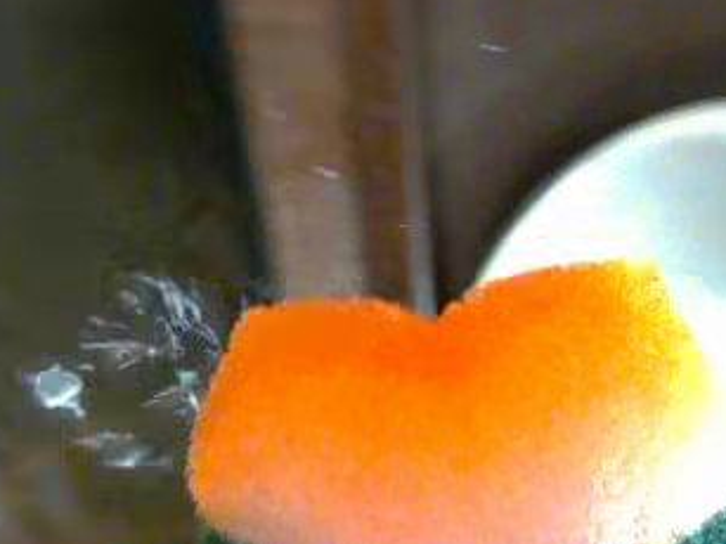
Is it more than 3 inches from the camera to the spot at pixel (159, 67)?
Yep

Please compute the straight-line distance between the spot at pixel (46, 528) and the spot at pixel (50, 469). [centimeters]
2.0 centimeters

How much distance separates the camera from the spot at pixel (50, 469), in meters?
0.233 meters

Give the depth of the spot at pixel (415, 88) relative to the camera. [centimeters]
21.6 centimeters

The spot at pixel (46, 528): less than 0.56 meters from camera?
Yep

